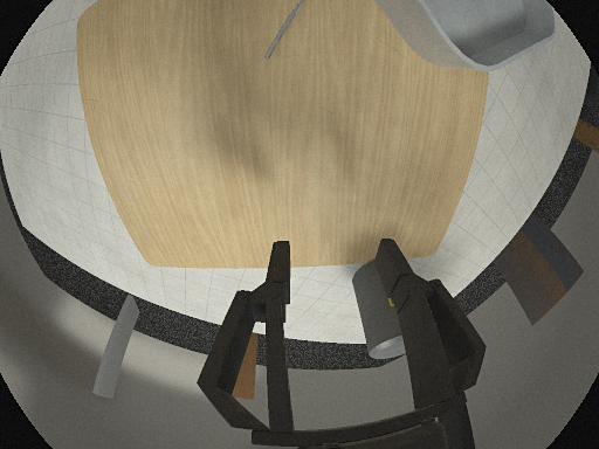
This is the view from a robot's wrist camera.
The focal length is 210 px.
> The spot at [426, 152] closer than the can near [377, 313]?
yes
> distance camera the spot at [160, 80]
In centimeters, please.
Somewhere near 11.3 centimeters.
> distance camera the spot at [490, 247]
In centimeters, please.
The spot at [490, 247] sits about 25.5 centimeters away.
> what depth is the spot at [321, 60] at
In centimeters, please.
About 11.8 centimeters from the camera.
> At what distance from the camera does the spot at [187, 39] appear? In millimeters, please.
Around 96 millimeters.
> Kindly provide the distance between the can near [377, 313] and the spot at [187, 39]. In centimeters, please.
The distance is about 30.1 centimeters.
